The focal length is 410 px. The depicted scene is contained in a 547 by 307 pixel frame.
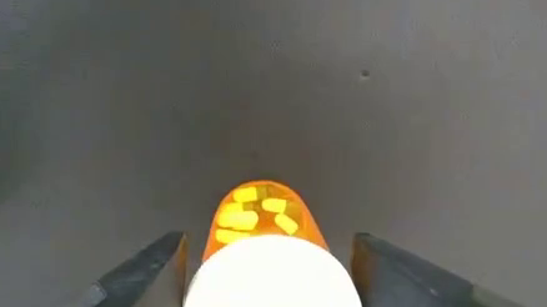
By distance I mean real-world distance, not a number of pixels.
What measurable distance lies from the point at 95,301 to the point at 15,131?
4.51 inches

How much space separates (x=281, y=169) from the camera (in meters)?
0.159

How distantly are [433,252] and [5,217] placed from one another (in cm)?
17.8

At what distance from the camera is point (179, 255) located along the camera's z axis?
0.090m

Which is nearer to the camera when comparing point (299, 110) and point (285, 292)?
point (285, 292)

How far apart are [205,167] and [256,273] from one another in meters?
0.075

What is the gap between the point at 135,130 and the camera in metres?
0.151

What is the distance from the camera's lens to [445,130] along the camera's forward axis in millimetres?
160

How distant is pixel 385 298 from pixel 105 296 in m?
0.057

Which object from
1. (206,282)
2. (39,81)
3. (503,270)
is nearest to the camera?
(206,282)

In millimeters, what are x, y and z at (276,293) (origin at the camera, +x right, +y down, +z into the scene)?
(1, 31, 87)

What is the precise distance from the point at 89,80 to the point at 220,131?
0.052 meters

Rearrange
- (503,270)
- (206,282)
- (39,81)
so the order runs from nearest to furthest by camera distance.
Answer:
(206,282), (39,81), (503,270)

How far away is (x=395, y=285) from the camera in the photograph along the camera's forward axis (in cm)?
8.3

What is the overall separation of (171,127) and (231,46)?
37 millimetres

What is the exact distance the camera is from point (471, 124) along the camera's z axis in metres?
0.161

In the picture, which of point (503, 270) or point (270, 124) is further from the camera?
point (503, 270)

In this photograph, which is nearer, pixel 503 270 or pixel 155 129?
pixel 155 129

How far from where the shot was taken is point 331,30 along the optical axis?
14.9cm

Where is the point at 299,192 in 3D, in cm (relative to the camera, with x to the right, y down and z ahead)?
(1.0, 1.6, 16.1)

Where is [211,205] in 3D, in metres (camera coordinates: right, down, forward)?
(-0.025, 0.021, 0.160)

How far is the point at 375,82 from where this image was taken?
15.4cm

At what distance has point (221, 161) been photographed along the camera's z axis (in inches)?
6.14
